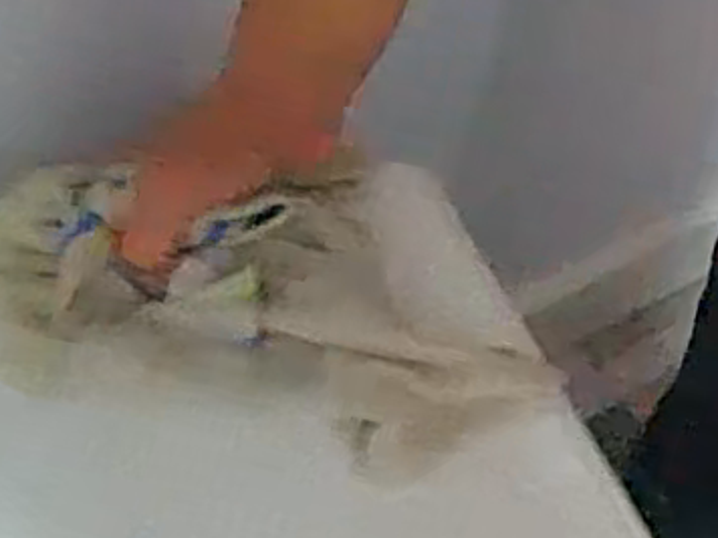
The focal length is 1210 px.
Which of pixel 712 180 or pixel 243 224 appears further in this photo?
pixel 712 180

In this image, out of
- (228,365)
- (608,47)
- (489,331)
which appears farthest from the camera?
(608,47)

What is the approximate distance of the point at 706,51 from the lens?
801 millimetres

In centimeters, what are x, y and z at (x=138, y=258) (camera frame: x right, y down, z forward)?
(-9.1, -0.4, 50.7)

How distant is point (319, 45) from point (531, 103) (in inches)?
12.09

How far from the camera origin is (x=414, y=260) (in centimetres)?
54.1

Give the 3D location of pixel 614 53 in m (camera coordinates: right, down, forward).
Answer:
(0.169, -0.143, 0.796)

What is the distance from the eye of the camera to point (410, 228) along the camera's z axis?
0.544m

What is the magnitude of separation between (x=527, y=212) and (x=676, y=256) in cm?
11.3

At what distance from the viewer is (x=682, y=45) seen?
799mm

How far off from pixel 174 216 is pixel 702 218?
1.422 ft

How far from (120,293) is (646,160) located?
43.2 cm

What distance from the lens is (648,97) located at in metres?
0.804

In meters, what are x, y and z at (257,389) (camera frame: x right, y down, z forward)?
(-0.041, 0.049, 0.491)

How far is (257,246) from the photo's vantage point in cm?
50.7

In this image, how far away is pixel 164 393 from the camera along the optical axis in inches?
19.40

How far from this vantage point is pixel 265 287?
495 mm

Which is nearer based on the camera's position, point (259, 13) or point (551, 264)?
point (259, 13)

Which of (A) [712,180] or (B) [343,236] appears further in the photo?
(A) [712,180]

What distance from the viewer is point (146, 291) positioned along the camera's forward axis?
0.503m

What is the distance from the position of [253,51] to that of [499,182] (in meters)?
0.321

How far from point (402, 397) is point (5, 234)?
0.184 metres

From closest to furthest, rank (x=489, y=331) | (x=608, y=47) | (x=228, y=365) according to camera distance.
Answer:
(x=228, y=365) < (x=489, y=331) < (x=608, y=47)
